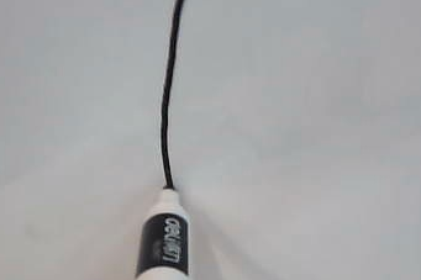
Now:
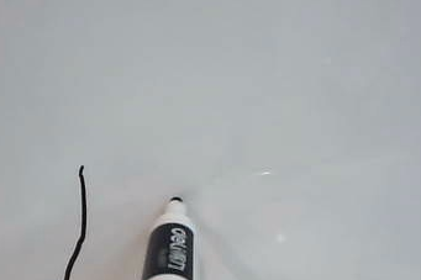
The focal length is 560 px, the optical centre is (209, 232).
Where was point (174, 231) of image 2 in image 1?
moved
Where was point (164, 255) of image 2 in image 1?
moved
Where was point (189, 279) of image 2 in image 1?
moved
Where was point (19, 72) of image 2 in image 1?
out of view
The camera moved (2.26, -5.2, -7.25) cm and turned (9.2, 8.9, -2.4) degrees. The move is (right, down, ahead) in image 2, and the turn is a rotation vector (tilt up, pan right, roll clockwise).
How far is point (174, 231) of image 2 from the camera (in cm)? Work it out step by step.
In image 1: it moved, so can't triangulate
Depth ≈ 15.6 cm
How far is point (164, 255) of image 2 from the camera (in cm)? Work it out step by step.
In image 1: it moved, so can't triangulate
Depth ≈ 14.5 cm
